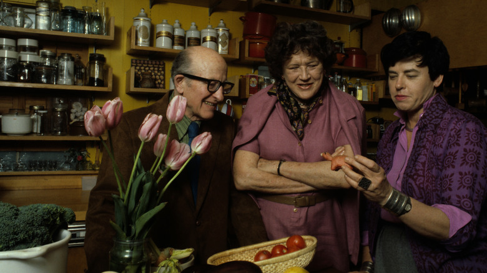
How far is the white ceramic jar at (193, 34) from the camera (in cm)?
323.2
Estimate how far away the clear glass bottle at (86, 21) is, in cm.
293.0
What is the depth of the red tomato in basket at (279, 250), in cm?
109.4
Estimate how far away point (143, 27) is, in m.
3.05
